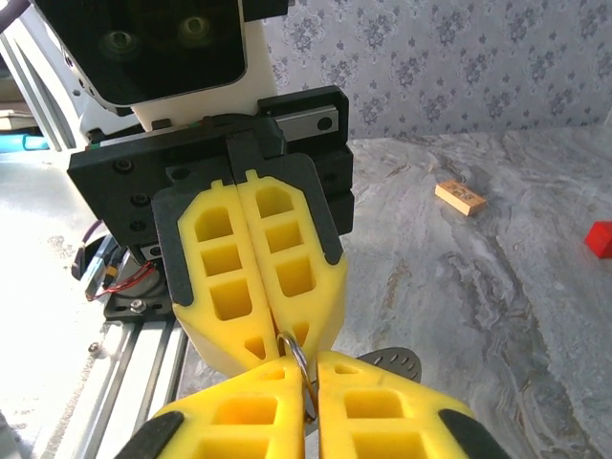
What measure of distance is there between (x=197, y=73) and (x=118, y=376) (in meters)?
0.294

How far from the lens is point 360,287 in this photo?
381mm

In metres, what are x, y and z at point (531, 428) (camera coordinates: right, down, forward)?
(0.162, 0.144, 0.267)

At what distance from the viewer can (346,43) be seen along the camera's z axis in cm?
59.0

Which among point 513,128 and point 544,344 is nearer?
point 544,344

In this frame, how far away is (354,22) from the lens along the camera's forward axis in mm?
573

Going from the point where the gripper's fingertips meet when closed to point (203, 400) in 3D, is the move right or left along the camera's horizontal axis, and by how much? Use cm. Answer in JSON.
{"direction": "left", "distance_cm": 2.0}

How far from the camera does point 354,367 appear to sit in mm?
81

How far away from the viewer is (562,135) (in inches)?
24.88

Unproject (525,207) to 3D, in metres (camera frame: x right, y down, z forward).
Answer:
(0.280, -0.029, 0.476)

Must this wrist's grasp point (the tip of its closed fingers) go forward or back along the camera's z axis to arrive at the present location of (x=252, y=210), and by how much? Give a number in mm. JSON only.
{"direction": "forward", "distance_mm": 21}

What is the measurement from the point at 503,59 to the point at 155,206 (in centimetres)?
69.2

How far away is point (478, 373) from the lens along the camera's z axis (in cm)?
30.3

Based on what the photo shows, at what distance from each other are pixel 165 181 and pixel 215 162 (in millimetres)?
20

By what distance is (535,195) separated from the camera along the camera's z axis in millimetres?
496

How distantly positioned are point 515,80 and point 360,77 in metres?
0.276

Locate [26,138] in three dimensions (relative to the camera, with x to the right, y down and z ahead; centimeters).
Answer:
(-51.5, -16.8, 67.7)

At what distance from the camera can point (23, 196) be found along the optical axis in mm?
544

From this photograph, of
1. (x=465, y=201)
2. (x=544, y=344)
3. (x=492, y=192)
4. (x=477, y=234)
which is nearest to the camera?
(x=544, y=344)

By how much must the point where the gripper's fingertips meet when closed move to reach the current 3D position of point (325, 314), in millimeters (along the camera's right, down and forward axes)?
(4, -12, 10)

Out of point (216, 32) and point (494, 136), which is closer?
point (216, 32)

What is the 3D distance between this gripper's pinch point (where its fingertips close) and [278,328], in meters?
0.015

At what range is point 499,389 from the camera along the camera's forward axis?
0.955ft

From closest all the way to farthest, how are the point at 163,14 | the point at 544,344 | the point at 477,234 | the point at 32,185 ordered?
the point at 163,14 → the point at 544,344 → the point at 477,234 → the point at 32,185

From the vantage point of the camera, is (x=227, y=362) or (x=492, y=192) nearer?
(x=227, y=362)

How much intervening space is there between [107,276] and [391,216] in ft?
1.099

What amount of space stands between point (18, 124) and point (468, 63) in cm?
84.0
